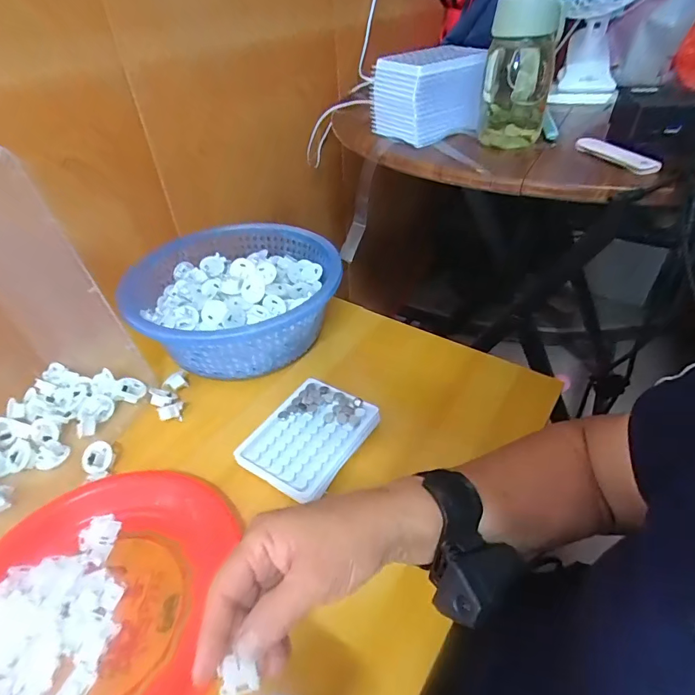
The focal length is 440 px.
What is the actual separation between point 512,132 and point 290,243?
32.3 centimetres

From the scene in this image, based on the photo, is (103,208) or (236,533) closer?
(236,533)

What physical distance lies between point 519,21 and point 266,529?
0.53m

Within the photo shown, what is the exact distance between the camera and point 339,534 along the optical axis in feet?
0.85

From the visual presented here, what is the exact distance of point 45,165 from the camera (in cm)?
52.3

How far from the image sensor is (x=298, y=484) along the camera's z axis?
16.23 inches

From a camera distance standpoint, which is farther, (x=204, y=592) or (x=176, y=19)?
(x=176, y=19)

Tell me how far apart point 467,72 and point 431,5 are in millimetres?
316

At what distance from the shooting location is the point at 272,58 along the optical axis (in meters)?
0.81

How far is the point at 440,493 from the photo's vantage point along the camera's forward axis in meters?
0.30

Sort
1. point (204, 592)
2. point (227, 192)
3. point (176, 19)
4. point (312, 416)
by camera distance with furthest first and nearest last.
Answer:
1. point (227, 192)
2. point (176, 19)
3. point (312, 416)
4. point (204, 592)

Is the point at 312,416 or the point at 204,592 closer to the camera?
the point at 204,592

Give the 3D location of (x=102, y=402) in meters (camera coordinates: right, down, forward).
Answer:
(-0.284, 0.064, 0.507)

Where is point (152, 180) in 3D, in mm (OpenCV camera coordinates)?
(-278, -238, 622)

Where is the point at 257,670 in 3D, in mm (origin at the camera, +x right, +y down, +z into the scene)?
(-50, 179, 242)

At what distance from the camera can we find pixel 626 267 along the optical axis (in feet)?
4.11

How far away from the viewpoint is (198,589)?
362 millimetres

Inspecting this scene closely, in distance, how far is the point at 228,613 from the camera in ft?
0.81

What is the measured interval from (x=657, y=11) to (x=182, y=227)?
3.993 ft

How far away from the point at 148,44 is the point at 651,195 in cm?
99.5

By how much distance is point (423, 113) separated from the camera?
50.7 centimetres

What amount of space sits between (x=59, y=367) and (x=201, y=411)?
193mm

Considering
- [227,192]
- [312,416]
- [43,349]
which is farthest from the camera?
[227,192]
